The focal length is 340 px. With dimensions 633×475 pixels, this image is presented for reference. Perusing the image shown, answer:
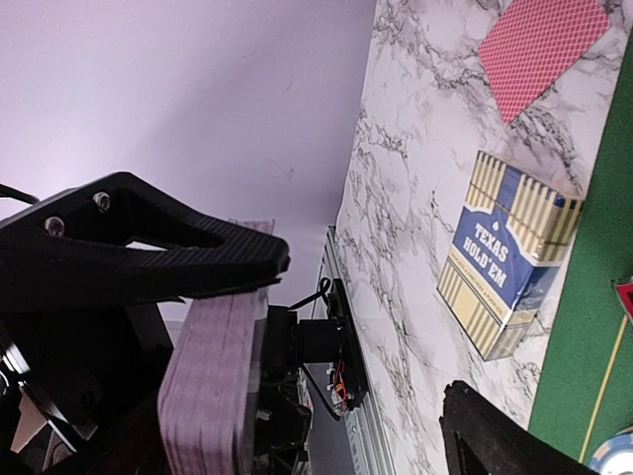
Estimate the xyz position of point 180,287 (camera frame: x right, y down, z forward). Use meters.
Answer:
(-0.028, 0.011, 0.070)

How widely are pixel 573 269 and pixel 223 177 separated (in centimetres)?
50.9

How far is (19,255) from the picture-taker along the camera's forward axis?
0.062 m

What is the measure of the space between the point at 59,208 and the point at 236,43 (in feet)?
1.402

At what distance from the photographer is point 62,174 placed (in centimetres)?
50.1

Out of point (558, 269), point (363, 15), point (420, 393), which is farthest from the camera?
point (363, 15)

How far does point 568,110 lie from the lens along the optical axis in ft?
0.384

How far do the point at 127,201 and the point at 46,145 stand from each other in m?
0.559

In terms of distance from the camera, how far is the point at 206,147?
509mm

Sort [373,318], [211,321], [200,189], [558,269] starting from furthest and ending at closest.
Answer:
[200,189] → [373,318] → [558,269] → [211,321]

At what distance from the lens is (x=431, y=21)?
0.238 meters

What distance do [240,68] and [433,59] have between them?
0.975 feet

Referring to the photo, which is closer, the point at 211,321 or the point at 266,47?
the point at 211,321

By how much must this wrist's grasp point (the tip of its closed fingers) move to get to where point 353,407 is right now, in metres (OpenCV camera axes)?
(0.056, 0.166, 0.299)

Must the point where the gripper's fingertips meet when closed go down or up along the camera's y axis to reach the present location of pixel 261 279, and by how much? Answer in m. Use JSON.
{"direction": "up", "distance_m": 0.042}

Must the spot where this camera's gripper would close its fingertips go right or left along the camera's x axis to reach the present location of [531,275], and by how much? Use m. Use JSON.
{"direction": "right", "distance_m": 0.094}

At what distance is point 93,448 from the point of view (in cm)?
5.6

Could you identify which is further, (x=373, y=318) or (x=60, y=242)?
(x=373, y=318)

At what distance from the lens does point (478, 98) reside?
0.188m

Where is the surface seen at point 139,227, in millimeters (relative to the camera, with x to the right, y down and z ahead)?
(-55, -3, 103)

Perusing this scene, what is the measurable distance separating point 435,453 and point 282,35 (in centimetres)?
50.6

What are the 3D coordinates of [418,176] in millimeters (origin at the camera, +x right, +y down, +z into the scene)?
(93, -49, 275)

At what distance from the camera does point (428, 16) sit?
0.242 metres

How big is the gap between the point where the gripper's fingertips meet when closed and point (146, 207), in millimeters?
80

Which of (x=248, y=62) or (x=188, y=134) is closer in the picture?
(x=248, y=62)

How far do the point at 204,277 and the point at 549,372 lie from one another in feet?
0.500

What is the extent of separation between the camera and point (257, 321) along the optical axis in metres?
0.065
